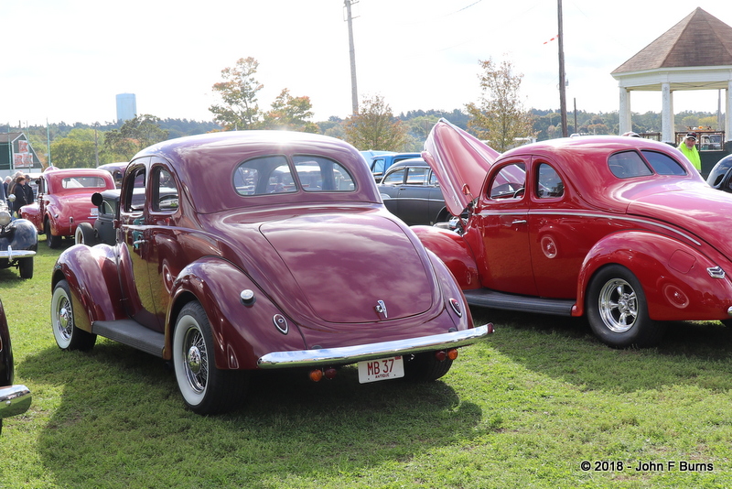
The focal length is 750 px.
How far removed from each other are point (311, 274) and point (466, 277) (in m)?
3.66

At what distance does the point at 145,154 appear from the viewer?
6566mm

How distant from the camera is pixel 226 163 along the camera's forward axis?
5770 mm

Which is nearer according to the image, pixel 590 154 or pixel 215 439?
pixel 215 439

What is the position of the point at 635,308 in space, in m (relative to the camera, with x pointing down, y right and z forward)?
(0.56, 2.35, 6.51)

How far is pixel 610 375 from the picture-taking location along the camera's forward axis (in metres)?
5.76

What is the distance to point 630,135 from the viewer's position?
921 centimetres

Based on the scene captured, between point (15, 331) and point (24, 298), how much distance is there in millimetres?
2484

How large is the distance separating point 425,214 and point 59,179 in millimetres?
8746

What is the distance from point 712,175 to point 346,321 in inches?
283

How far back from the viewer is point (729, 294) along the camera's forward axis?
583 centimetres

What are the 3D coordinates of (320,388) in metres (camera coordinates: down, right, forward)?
(1.10, -0.35, 5.69)

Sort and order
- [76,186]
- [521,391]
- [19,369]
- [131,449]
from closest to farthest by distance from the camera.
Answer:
[131,449] < [521,391] < [19,369] < [76,186]

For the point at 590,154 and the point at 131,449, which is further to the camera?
the point at 590,154

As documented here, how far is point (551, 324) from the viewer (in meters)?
7.85

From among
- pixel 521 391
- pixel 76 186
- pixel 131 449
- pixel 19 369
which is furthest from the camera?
pixel 76 186

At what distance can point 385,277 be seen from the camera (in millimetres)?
5066

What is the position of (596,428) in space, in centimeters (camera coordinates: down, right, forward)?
(114, 143, 463)

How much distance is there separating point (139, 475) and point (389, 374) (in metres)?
1.64

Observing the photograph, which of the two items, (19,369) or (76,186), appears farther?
(76,186)

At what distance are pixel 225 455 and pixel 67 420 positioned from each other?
1.50 meters

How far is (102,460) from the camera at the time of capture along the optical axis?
4.41 metres

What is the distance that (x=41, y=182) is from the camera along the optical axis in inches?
738
